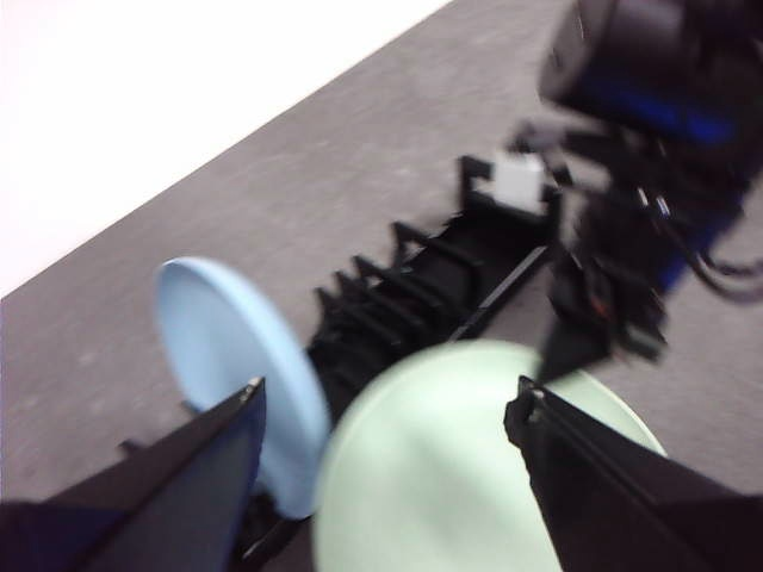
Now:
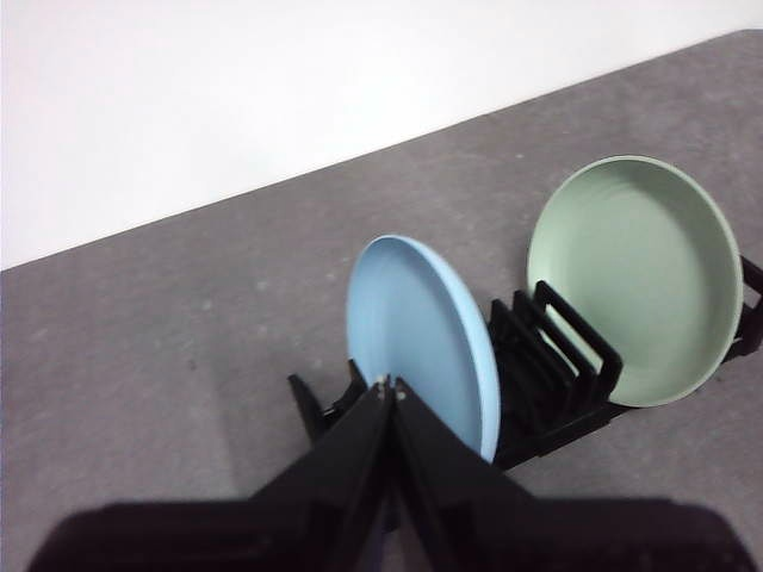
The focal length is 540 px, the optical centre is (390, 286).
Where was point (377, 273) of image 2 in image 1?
[179, 303]
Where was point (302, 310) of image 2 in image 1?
[137, 368]
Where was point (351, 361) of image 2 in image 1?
[183, 402]
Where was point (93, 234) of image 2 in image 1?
out of view
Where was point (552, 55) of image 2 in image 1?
[324, 40]
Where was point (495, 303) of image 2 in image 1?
[320, 291]
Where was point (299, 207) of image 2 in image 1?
[111, 263]
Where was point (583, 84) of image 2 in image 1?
[365, 60]
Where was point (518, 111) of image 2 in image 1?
[311, 102]
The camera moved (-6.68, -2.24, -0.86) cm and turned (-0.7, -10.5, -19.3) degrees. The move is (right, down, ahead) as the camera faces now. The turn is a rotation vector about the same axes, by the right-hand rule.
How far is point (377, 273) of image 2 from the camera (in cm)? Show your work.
In image 1: (179, 303)
Lens distortion: small
With the camera's turn undone = (179, 303) rotated by (0.7, 10.5, 19.3) degrees = (292, 245)
Parallax in x = 292 − 377 = -85 px
Pixels from centre = 292 − 390 = -98 px
Depth = (focal length × move right − pixels from centre × move ahead) ÷ parallax = (540 × (-6.68) − (-98) × (-0.86)) ÷ (-85) = (-3607.2 − 84.28) ÷ (-85) = -3691.48 ÷ (-85) = 43.4 cm
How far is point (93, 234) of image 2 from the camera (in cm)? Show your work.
In image 1: out of view, so can't triangulate
Depth by eye ≈ 73.3 cm
